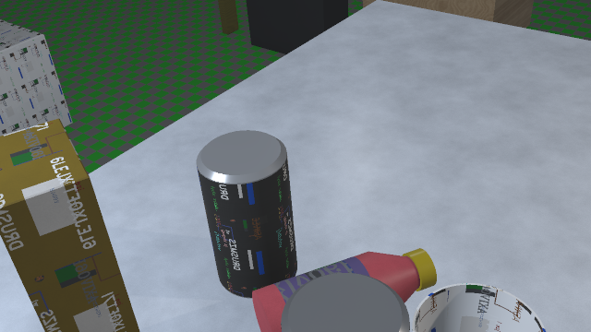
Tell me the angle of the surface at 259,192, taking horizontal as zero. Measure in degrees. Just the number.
90
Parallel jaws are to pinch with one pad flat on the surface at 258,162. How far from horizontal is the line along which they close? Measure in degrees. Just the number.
90
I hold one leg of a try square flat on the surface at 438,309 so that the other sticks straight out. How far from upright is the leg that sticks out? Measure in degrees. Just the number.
85
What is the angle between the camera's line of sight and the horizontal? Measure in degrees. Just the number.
35
